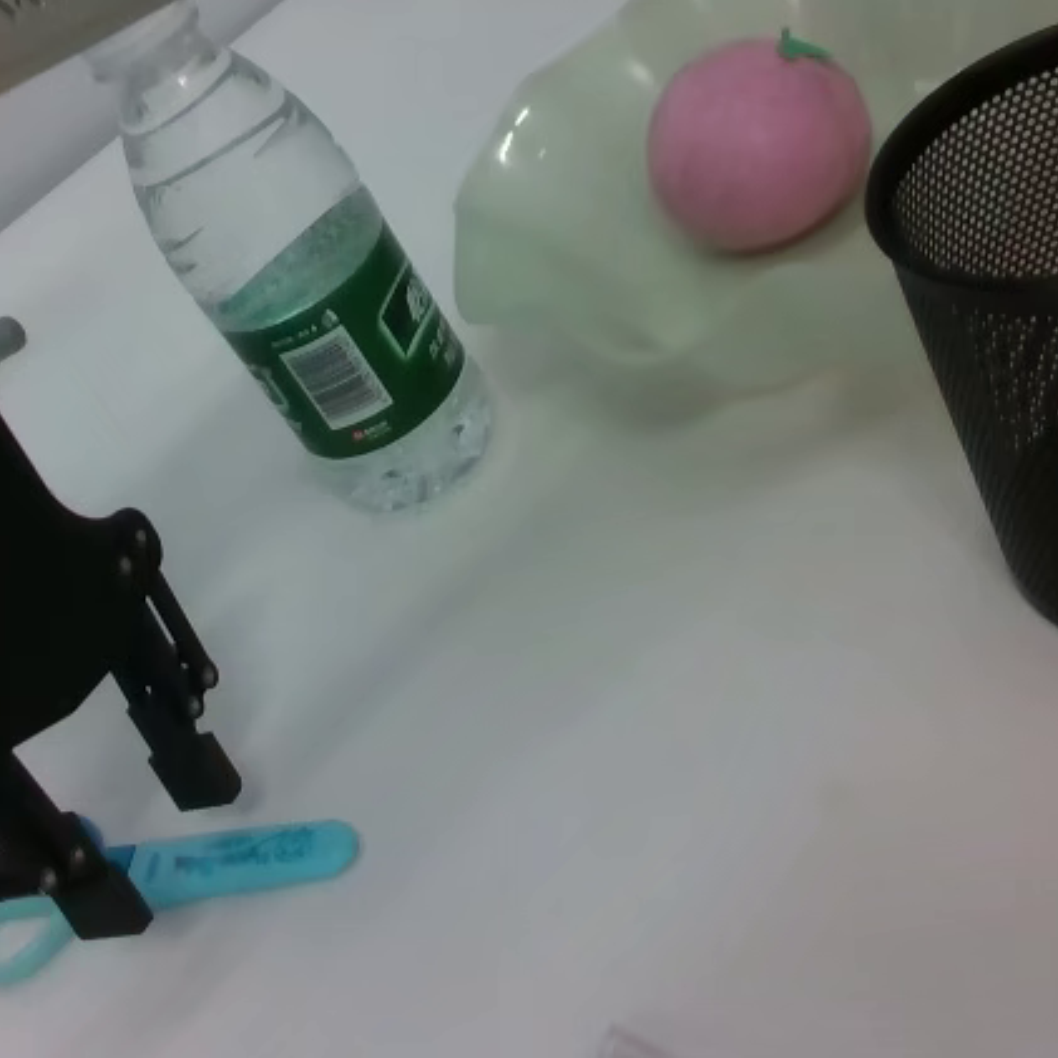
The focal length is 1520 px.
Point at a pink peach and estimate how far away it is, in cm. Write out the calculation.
Pixel: (762, 144)
Edge pixels: (711, 50), (803, 235)
Size in the image = sqrt((803 - 711)**2 + (235 - 50)**2) = 207 px
Actual size ~ 6.2 cm
Distance = focal length * actual size / size in the image = 1520 * 6.2 / 207 = 45.5 cm
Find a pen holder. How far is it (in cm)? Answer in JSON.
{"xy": [1051, 327], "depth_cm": 26.3}
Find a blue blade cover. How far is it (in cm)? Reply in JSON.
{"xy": [229, 865], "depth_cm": 39.1}
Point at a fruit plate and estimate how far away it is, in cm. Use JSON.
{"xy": [571, 280], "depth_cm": 47.7}
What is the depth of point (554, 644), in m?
0.40
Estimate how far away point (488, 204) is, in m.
0.49
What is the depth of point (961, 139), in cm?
31.2
